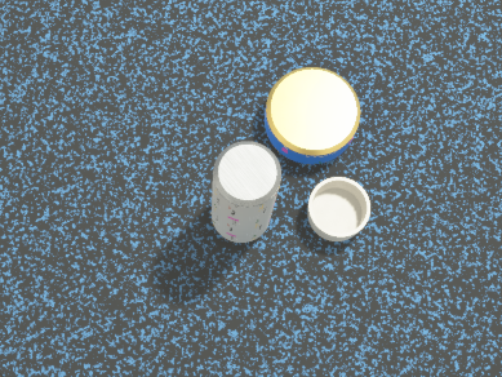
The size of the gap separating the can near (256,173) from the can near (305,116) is 4 centimetres.
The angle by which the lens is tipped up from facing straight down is 16°.
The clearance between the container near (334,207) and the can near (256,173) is 3 centimetres.
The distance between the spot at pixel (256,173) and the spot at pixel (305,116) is 14 centimetres.
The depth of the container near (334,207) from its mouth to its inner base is 2 centimetres.
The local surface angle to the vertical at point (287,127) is 90°.
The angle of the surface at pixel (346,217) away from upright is 90°.
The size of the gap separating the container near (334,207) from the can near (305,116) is 2 centimetres.
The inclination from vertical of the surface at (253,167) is 90°.
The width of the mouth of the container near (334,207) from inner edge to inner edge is 5 centimetres.
